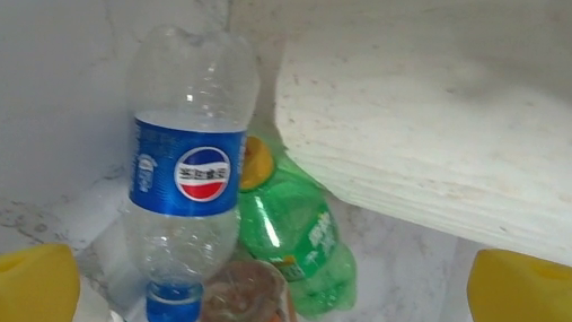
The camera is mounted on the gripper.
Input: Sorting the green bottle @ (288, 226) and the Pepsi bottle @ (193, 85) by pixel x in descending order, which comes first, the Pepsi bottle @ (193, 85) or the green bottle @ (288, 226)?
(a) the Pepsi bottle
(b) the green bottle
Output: b
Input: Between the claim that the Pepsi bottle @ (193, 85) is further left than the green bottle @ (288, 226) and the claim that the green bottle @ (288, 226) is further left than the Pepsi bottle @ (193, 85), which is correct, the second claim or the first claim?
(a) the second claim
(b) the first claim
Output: b
